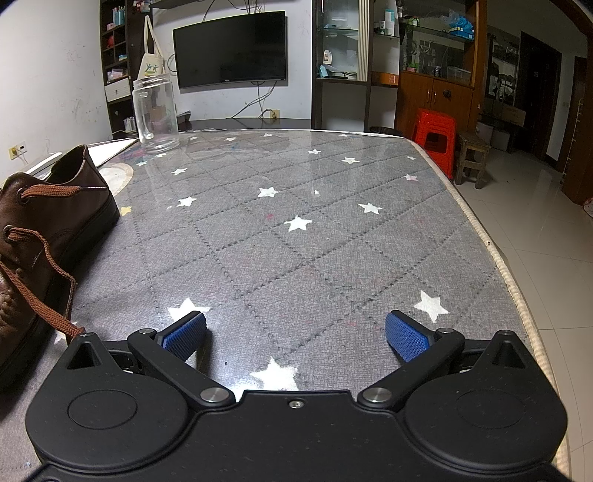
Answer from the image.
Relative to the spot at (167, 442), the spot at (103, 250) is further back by 0.16 m.
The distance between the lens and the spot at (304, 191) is 0.28 m.
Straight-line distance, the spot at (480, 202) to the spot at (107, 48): 3.39 m.
